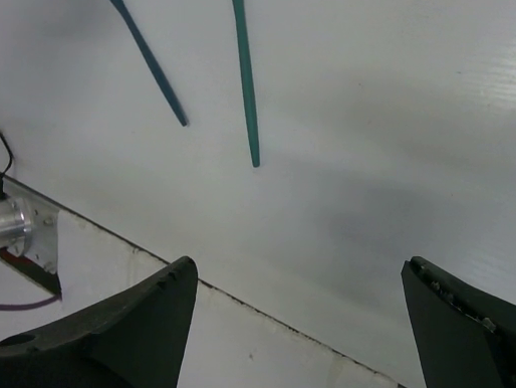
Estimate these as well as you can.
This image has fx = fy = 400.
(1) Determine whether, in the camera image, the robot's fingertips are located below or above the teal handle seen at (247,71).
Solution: below
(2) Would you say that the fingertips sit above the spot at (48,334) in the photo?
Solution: yes
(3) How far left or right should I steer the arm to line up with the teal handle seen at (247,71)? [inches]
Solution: 1.6 to the left
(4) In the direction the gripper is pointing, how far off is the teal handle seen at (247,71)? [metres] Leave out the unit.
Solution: 0.188
